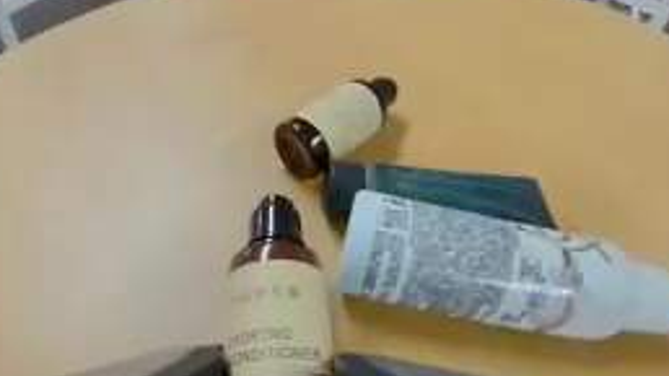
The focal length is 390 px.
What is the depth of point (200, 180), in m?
0.20
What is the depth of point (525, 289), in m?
0.12
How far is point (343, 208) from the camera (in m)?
0.16
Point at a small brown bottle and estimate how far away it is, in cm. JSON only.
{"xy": [278, 340], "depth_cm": 10.1}
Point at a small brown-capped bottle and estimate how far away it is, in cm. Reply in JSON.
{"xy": [348, 115], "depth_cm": 18.6}
